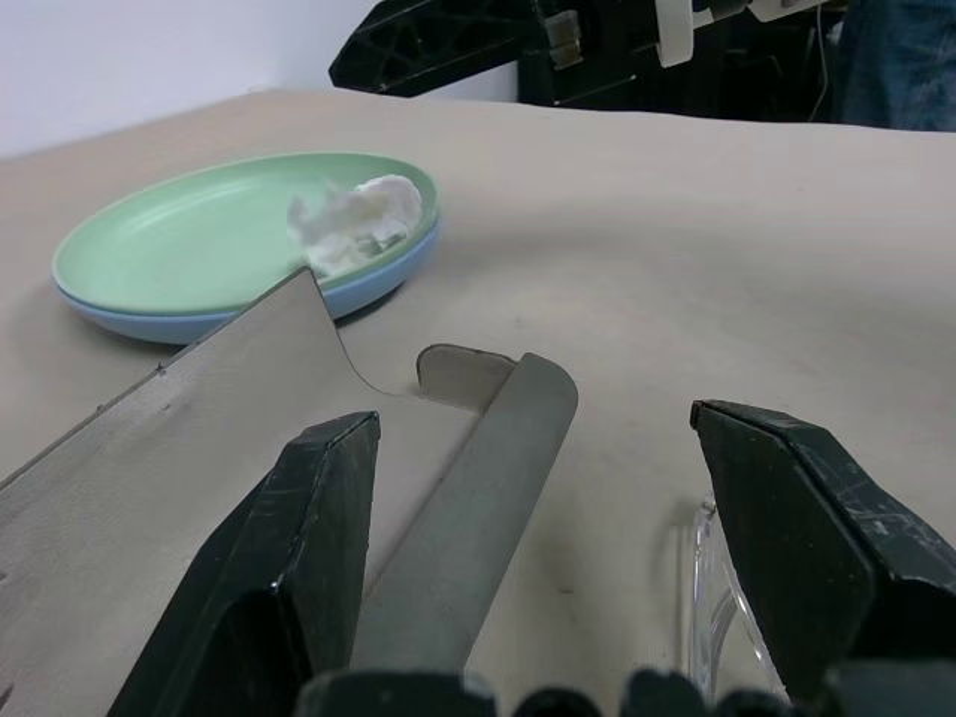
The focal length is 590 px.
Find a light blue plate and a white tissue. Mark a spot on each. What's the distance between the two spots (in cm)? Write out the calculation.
Light blue plate: at (347, 298), depth ≈ 25.5 cm
White tissue: at (363, 220), depth ≈ 27.8 cm
Gap in the image plane ≈ 4.0 cm
Depth gap = 27.8 − 25.5 = 2.3 cm
Total distance = √(gap in the image plane² + depth gap²) = √(4.0² + 2.3²) = 4.6 cm
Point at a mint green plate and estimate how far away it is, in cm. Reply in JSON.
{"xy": [197, 242], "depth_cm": 33.4}
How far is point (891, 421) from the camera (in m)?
0.195
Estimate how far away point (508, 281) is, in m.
0.290
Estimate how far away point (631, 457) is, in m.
0.189
